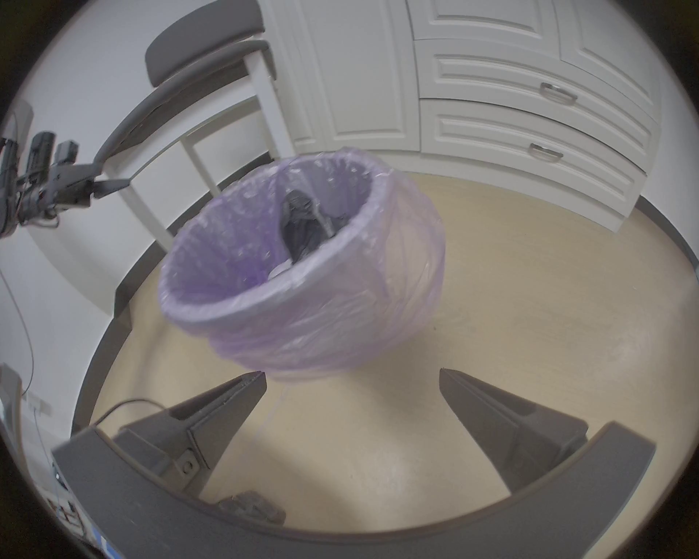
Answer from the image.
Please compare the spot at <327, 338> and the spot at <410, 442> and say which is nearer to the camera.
The spot at <327, 338>

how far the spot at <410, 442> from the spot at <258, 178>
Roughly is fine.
41 cm

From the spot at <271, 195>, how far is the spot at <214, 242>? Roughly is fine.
10 cm

